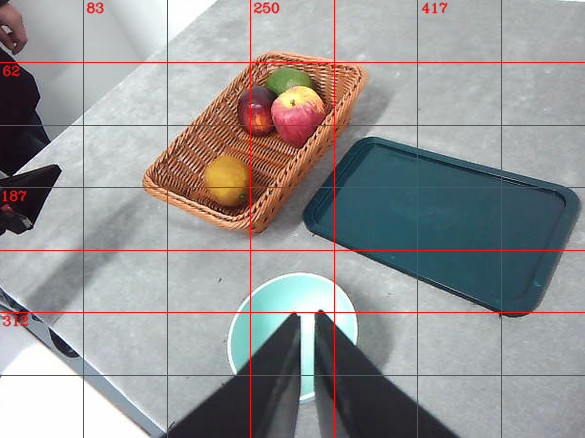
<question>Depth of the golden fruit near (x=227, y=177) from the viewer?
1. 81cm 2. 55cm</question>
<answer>2</answer>
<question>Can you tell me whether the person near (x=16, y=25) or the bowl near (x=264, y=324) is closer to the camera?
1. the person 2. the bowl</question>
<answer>2</answer>
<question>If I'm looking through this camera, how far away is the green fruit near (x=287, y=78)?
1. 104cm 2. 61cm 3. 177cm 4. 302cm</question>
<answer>2</answer>
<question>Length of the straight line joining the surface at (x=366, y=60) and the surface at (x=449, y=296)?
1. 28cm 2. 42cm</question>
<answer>2</answer>
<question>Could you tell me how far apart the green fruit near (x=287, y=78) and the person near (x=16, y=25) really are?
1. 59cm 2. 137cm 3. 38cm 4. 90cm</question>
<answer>1</answer>
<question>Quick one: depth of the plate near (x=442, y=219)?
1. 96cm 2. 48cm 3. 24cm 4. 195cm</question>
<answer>2</answer>
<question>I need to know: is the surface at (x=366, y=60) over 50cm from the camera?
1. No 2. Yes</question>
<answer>2</answer>
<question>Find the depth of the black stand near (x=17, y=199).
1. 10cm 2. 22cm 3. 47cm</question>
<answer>3</answer>
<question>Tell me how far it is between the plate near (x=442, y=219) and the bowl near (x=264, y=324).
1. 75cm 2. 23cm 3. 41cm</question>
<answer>2</answer>
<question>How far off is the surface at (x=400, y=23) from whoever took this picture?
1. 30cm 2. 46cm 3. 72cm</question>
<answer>3</answer>
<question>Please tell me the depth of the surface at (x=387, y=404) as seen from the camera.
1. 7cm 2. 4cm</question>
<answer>1</answer>
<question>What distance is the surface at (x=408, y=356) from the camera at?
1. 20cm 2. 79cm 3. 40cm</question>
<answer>3</answer>
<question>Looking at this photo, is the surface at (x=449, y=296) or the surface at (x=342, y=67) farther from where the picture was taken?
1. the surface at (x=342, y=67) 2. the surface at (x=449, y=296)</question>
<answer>1</answer>
